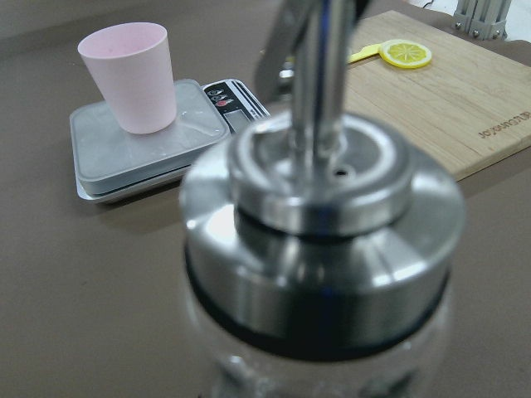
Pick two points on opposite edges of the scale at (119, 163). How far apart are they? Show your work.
Real size ≈ 20.0 cm
Edges: (74, 160), (265, 108)
Apparent size = √((265 − 74)² + (160 − 108)²) = 198 px
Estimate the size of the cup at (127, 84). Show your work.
Real size ≈ 10.0 cm
Edges: (120, 25), (134, 132)
Apparent size = √((134 − 120)² + (132 − 25)²) = 108 px
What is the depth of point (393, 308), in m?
0.188
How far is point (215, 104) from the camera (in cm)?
43.7
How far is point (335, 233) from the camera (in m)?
0.166
